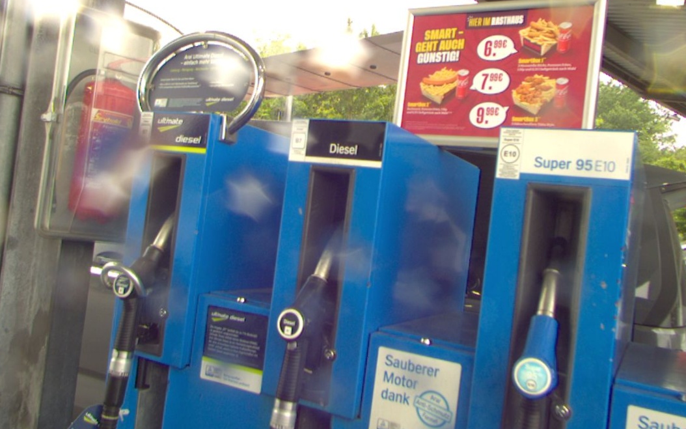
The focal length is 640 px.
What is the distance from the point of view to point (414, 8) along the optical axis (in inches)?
51.8

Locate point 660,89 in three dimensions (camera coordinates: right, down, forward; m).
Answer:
(7.11, -2.71, 14.98)

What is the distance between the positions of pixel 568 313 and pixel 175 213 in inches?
54.7

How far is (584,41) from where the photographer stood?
124 centimetres

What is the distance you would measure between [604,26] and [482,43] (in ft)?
0.84

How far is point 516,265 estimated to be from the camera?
7.18ft

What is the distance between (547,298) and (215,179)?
138 cm

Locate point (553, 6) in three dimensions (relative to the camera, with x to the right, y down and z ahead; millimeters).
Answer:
(460, -442, 1443)

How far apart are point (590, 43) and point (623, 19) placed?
6.6 inches

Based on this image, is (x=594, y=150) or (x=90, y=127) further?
(x=90, y=127)

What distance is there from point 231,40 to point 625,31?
0.80 meters

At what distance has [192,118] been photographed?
1.28 meters

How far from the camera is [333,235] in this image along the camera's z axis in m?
1.92

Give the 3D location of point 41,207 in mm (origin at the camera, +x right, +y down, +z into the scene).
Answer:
(-904, -19, 1864)

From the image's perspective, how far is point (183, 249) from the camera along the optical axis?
281cm

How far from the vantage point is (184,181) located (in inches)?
55.4

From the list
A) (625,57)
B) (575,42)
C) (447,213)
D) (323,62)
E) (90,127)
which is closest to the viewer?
(575,42)

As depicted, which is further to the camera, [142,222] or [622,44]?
[142,222]

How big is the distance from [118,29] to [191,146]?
71 centimetres

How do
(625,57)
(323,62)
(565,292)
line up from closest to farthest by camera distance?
(625,57)
(565,292)
(323,62)

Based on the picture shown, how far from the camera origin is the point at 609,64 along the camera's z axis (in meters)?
1.27

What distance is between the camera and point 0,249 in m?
3.54
